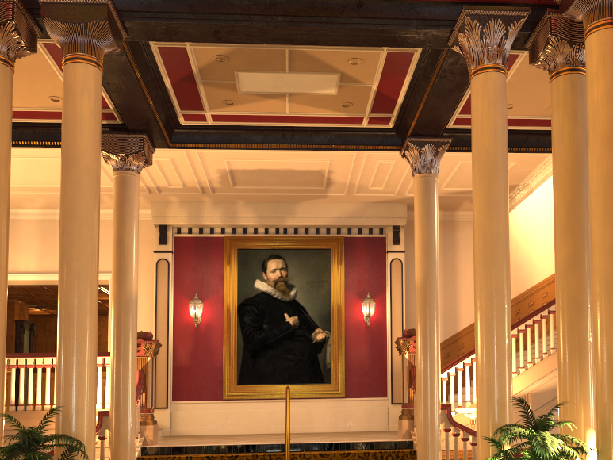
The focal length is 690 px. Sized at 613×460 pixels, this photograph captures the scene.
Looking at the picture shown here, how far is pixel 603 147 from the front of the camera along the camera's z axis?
6056 millimetres

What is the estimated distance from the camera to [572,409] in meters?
6.28

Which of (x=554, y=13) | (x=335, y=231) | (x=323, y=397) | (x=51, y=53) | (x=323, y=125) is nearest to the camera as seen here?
(x=554, y=13)

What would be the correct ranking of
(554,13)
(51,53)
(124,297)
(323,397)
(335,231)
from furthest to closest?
(335,231) → (323,397) → (124,297) → (51,53) → (554,13)

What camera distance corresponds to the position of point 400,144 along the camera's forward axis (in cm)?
1072

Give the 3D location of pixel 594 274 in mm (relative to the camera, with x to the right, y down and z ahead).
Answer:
(2501, 370, 5895)

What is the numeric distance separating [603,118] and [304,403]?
31.3 feet

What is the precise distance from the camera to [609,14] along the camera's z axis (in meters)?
6.31

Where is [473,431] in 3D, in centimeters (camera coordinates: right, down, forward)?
(241, 284, 937)

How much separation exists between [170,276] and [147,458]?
17.4 ft

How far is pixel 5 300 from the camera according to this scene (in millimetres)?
6551

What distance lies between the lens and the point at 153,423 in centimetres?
1043

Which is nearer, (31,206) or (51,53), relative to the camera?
(51,53)

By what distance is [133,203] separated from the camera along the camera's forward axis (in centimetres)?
1001

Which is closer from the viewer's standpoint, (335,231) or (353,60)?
(353,60)

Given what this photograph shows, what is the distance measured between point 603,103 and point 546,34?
50.5 inches

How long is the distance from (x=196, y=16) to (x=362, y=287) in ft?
27.4

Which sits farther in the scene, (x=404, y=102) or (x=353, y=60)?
(x=404, y=102)

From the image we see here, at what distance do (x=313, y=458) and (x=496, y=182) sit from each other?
5217 mm

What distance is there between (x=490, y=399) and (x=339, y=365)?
8133 millimetres

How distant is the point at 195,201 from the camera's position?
1467 cm

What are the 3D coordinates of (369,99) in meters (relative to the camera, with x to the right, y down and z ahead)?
(0.82, -1.72, 9.75)

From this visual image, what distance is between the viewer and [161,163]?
12.5 meters
